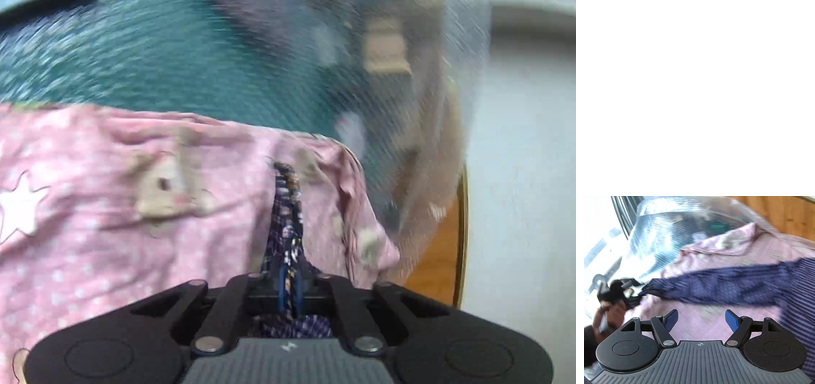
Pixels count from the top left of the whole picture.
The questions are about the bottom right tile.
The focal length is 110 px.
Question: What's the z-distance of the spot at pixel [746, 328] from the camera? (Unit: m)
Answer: about 0.079 m

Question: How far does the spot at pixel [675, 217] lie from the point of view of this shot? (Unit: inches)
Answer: about 17.4 in

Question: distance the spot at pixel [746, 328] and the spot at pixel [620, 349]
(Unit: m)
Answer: about 0.093 m

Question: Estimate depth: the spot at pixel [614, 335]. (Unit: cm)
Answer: about 5.5 cm

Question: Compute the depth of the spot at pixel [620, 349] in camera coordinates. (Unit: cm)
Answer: about 4.5 cm

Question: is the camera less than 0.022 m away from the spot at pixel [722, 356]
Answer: no

